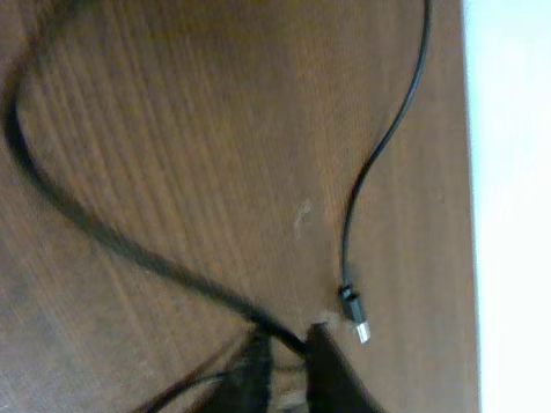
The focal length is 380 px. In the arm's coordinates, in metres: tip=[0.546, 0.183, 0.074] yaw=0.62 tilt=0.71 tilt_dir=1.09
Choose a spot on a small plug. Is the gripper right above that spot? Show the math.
Small plug: pixel (354, 311)
Spot straight below the gripper: (177, 262)
Error right in the picture ≈ 0.104 m
Error up in the picture ≈ -0.049 m
Picture right, in the arm's axes = (cos(yaw), sin(yaw)) = (cos(0.62), sin(0.62)) = (0.814, 0.581)
Picture up, in the arm's axes = (-sin(yaw), cos(yaw)) = (-0.581, 0.814)
Move = error right × picture right + error up × picture up = 0.104 × (0.814, 0.581) + (-0.049) × (-0.581, 0.814) = (0.113, 0.021) m
New position = tip + move = (0.546, 0.183) + (0.113, 0.021) = (0.659, 0.204) m
Distance to move = √(0.113² + 0.021²) = 0.115 m
Lined up (within 0.02 m)? 0.115 ≥ 0.02, so no
